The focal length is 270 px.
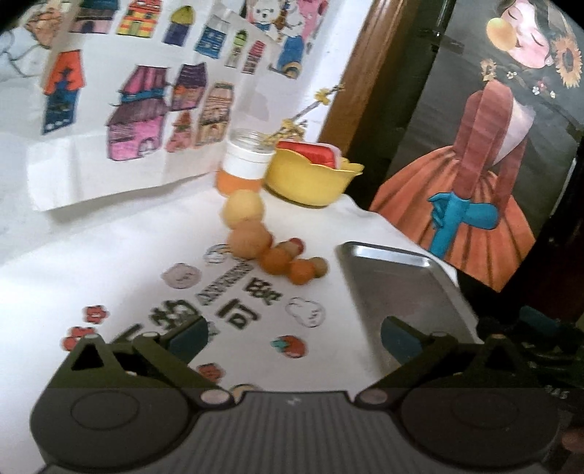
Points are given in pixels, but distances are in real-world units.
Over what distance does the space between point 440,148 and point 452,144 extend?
0.044 metres

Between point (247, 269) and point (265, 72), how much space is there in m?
0.347

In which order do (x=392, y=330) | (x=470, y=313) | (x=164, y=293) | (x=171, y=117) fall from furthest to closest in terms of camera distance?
(x=470, y=313) → (x=171, y=117) → (x=164, y=293) → (x=392, y=330)

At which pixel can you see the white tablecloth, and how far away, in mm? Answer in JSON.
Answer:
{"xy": [109, 269], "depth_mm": 216}

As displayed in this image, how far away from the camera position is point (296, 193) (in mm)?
479

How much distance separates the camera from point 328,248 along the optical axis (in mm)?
408

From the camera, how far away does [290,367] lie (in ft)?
0.688

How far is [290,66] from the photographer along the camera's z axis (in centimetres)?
44.4

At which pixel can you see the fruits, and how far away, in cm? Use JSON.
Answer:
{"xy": [272, 252], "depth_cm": 30.4}

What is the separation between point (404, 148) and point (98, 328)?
83.5cm

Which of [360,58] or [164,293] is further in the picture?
[360,58]

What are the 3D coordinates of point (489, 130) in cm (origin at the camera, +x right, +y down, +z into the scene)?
(59.2, -37.4, 59.6)

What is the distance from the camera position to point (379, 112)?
2.319 feet

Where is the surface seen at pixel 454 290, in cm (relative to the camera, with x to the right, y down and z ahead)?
(26.0, 6.0, 38.1)

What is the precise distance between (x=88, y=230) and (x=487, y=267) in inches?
41.04

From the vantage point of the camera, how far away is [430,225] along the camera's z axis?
790mm

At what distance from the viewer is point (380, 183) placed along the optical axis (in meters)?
0.804

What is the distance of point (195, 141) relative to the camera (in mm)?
336

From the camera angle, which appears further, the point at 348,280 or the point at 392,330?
the point at 348,280
